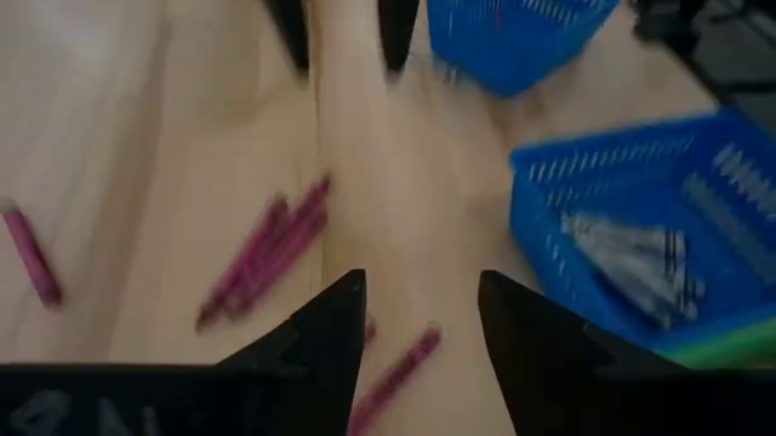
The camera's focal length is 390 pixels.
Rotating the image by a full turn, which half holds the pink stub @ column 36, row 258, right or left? Left.
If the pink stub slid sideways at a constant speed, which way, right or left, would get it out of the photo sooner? Left.
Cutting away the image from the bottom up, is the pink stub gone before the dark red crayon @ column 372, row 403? No.
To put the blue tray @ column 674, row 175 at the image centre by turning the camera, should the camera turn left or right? Right.
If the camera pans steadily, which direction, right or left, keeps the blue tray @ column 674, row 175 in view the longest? Right.
